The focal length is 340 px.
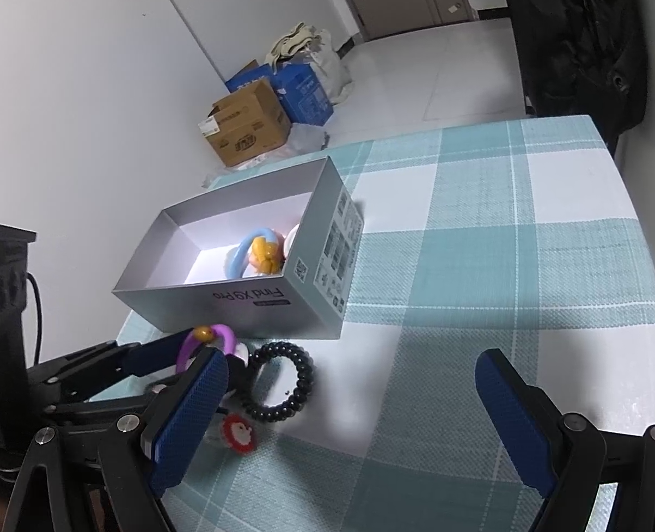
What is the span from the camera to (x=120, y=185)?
2.982 feet

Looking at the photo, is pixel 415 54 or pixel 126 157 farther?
pixel 415 54

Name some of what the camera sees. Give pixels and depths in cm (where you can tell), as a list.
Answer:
- black bead bracelet (283,383)
- blue bangle (242,247)
- grey open box (256,301): 17.4 cm
- purple bangle (213,334)
- red-white pin (239,433): 16.3 cm

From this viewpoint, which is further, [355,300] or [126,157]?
[126,157]

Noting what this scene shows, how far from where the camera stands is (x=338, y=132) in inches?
50.49

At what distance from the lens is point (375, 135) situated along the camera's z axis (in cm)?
115.4

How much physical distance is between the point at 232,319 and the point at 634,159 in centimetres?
57.1

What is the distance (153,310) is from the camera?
23.2 centimetres

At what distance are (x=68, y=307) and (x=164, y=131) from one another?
0.669 m

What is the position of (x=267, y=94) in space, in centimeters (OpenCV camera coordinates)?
(-22.2, -59.9, 105.8)

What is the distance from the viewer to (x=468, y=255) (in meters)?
0.185

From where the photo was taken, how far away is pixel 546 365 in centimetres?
12.5

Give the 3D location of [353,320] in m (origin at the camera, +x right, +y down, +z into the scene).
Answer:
(0.015, 0.032, 0.195)

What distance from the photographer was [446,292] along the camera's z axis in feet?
0.582

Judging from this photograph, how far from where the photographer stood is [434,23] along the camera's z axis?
71.06 inches

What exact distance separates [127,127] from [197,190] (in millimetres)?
370

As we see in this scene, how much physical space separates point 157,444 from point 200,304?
140 mm

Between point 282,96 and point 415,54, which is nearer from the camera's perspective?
point 282,96
